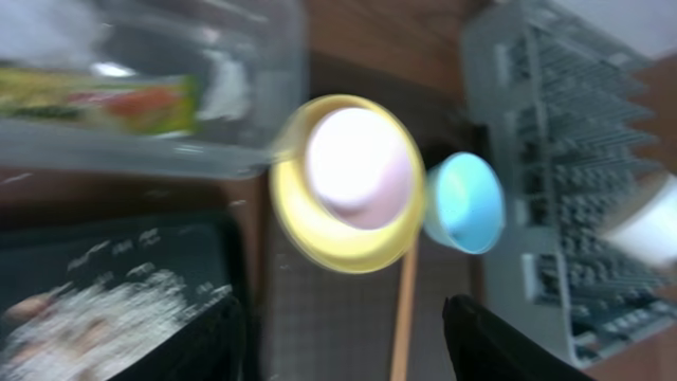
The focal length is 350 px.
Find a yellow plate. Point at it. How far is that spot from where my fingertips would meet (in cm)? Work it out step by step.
Where the fingertips would meet: pixel (337, 312), depth ≈ 9.5 cm
Yellow plate: pixel (353, 250), depth ≈ 36.2 cm
Ahead = object depth - fingertip depth = 36.2 - 9.5 = 26.7 cm
Right of the fingertips ≈ 1.4 cm
Down from the fingertips ≈ 2.8 cm
Straight-line distance = √(ahead² + right² + down²) = √(26.7² + 1.4² + 2.8²) = 26.9 cm
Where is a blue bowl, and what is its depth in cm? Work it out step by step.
Location: (463, 223)
Opposite edges: (462, 250), (470, 153)
Size in pixels = √((470 - 462)² + (250 - 153)²) = 97 px
Physical size ≈ 12.1 cm
Distance from the camera = focal length · physical size / size in pixels = 350 · 12.1 / 97 = 43.7 cm
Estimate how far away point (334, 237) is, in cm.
35.4
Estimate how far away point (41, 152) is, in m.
0.235
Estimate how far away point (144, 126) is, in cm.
26.4
